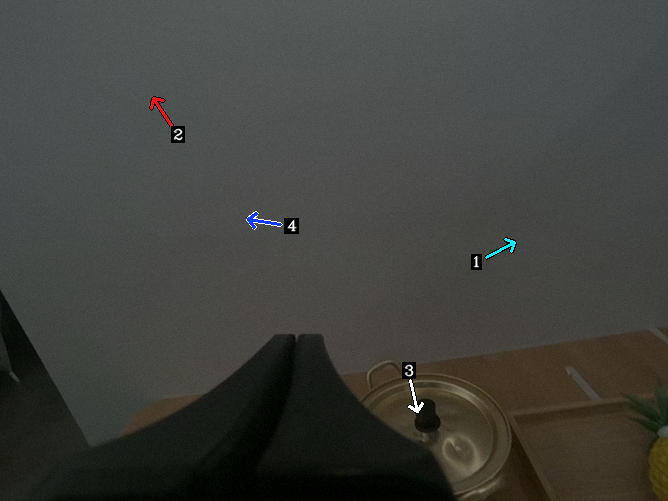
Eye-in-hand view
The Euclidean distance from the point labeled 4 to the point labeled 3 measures 31.8 centimetres.
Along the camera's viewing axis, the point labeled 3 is 42.1 centimetres out.
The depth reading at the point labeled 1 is 57.5 centimetres.
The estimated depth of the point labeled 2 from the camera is 48.4 centimetres.
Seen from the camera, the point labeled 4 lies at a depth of 54.7 centimetres.
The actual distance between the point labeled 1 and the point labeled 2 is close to 51.1 centimetres.
